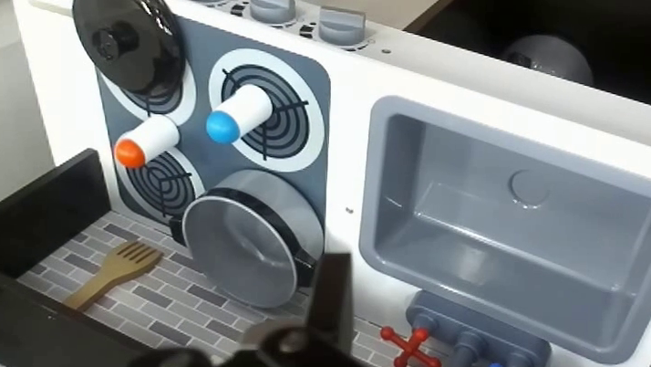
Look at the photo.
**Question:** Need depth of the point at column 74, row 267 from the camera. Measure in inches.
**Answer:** It's about 28.9 in away.

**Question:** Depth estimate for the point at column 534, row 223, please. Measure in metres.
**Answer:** Roughly 0.595 m.

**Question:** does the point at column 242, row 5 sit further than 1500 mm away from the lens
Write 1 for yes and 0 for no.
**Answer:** 0

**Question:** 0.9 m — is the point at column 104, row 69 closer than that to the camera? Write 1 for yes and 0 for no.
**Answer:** 1

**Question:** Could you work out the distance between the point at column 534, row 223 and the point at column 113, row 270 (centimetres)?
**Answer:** About 43.0 cm, straight-line.

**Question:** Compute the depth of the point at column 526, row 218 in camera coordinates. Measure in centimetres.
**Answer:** Approximately 59.8 cm.

